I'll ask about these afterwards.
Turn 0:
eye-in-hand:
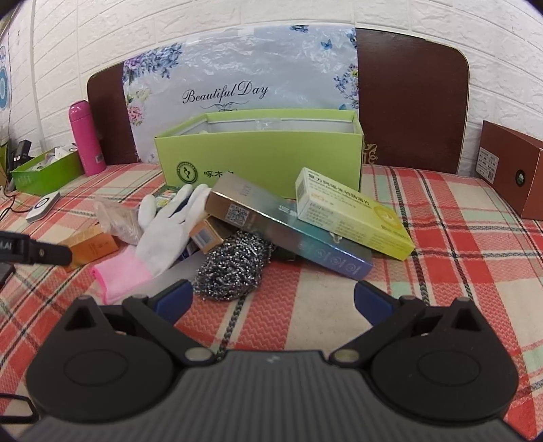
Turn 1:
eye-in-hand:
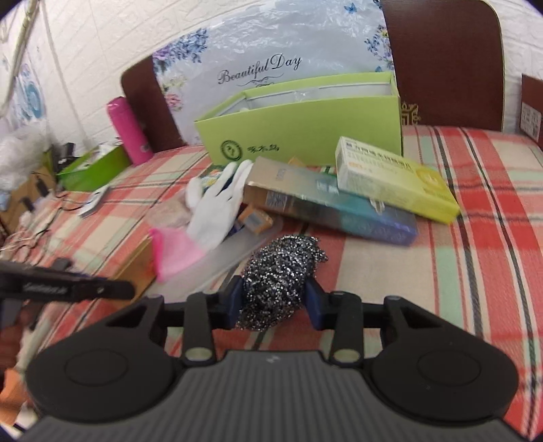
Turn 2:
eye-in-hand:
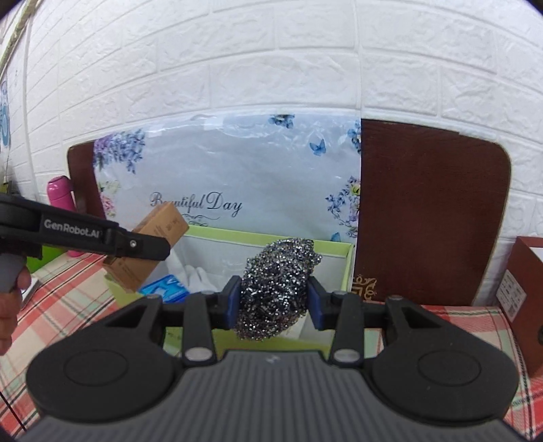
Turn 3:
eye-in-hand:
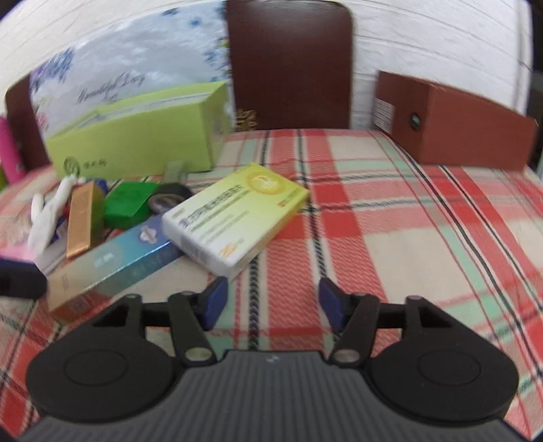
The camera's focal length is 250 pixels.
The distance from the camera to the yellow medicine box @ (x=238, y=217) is 187 millimetres.
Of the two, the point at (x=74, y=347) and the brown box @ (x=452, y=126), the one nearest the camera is the point at (x=74, y=347).
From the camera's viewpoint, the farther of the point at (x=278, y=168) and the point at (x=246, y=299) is the point at (x=278, y=168).
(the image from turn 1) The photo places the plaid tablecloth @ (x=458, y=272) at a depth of 156 millimetres.
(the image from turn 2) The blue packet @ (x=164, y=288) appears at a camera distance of 279 millimetres.
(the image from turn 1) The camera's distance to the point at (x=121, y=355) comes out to 49 millimetres.
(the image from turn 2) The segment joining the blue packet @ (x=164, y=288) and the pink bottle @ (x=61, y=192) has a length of 411 millimetres.
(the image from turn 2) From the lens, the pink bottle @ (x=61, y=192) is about 429 millimetres away.
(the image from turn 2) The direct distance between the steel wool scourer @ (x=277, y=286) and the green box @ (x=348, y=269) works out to 159 millimetres.
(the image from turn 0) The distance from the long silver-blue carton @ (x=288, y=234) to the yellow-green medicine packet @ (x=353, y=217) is 55 millimetres.
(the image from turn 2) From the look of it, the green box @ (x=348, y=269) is 262 millimetres from the camera.
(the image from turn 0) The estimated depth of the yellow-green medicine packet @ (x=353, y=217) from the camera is 200 millimetres.
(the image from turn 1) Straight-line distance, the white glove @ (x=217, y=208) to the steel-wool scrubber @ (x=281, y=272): 152 millimetres.
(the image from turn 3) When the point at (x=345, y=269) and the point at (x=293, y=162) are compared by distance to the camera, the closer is the point at (x=345, y=269).
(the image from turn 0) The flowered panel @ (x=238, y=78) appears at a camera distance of 399 millimetres.
